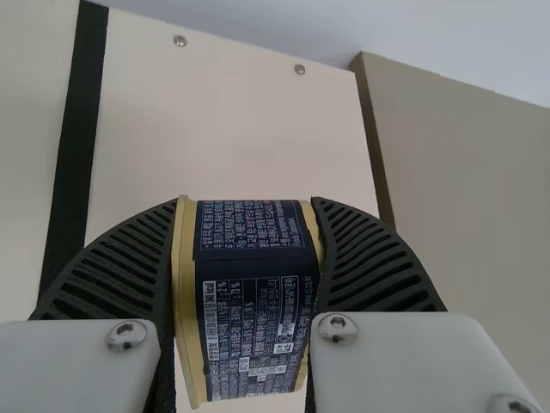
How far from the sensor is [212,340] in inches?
3.85

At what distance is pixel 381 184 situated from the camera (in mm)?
414

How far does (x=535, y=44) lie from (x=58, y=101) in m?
0.60

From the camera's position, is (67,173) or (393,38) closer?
(67,173)

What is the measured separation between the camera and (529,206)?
0.54 metres

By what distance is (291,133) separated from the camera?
0.36 meters

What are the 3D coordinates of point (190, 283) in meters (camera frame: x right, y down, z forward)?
(-0.023, 0.021, 0.091)

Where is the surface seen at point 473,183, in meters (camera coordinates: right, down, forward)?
(0.289, -0.033, 0.489)

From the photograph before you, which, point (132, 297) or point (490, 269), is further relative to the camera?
point (490, 269)

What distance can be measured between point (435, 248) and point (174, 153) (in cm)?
32.5

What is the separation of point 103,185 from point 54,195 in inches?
1.34

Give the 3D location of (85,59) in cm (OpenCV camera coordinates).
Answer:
(-16.3, -12.6, 28.7)

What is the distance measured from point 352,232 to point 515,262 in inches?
19.80

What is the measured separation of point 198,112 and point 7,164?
0.509ft

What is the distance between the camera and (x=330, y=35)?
41.8cm

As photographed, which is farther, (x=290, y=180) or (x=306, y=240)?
(x=290, y=180)

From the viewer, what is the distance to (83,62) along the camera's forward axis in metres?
0.28

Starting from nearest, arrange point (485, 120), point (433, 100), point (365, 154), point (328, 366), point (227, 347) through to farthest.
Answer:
point (328, 366)
point (227, 347)
point (365, 154)
point (433, 100)
point (485, 120)

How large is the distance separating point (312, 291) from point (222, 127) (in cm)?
25.7

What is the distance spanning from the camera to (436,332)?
6.1cm

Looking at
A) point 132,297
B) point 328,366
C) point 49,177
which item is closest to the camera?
point 328,366

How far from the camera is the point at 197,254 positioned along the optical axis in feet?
0.31

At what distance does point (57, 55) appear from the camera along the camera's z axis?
0.28 meters
